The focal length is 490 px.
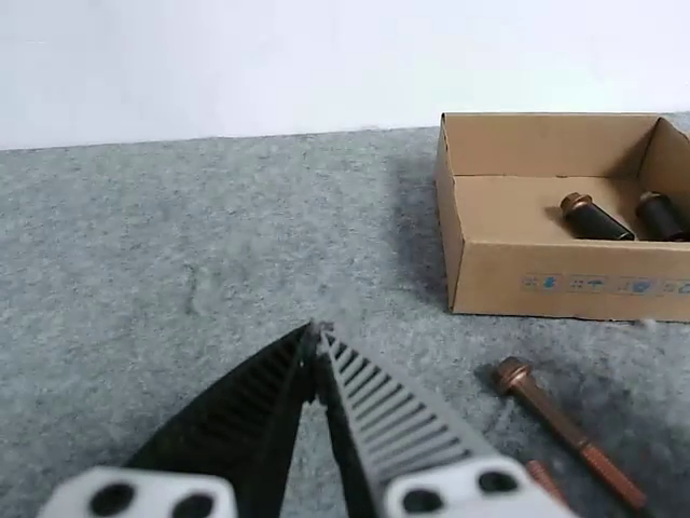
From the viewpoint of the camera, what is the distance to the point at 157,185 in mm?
388

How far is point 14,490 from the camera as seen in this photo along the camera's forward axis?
0.668 ft

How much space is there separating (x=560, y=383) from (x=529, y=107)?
0.296m

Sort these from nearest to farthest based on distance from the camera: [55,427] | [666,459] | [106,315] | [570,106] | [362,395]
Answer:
1. [362,395]
2. [666,459]
3. [55,427]
4. [106,315]
5. [570,106]

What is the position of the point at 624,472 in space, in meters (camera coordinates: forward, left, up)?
(0.198, -0.114, -0.087)

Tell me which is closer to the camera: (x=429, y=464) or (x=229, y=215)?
(x=429, y=464)

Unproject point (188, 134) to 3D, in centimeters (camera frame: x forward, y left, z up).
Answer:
(45.1, 14.6, 11.5)

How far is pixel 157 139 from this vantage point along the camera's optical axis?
0.454 metres

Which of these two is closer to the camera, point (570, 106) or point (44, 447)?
point (44, 447)

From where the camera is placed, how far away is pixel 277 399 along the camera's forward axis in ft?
0.327

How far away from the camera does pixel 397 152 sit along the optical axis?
1.352 ft

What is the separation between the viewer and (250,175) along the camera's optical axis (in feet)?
1.290

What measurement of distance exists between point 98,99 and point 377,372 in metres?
0.423

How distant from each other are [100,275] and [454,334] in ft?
0.720

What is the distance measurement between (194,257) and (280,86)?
18.9cm

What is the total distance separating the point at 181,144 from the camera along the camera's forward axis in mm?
440

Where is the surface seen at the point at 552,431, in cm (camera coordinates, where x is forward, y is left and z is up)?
(20.9, -8.9, -7.4)

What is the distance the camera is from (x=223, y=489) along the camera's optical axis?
7.2 centimetres

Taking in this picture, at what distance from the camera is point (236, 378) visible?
0.346 ft

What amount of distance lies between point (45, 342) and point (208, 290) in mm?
90

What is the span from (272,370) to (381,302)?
0.562 feet

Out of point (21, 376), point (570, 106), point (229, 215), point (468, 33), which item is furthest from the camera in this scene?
point (570, 106)

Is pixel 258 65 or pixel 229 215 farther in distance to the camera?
pixel 258 65
